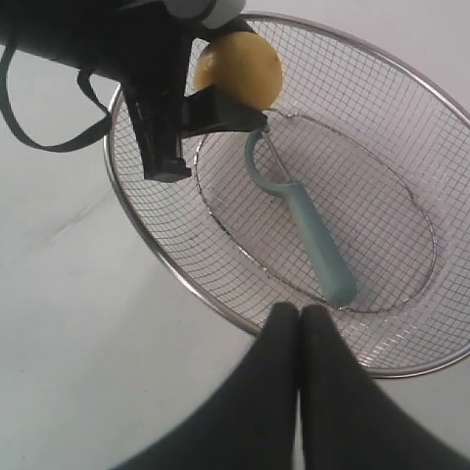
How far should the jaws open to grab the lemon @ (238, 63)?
4.8 centimetres
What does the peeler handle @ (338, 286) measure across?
2.2 centimetres
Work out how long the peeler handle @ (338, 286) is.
10.3 centimetres
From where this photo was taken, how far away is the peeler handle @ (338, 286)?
34.9 centimetres
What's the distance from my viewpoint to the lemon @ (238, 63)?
26.5 centimetres
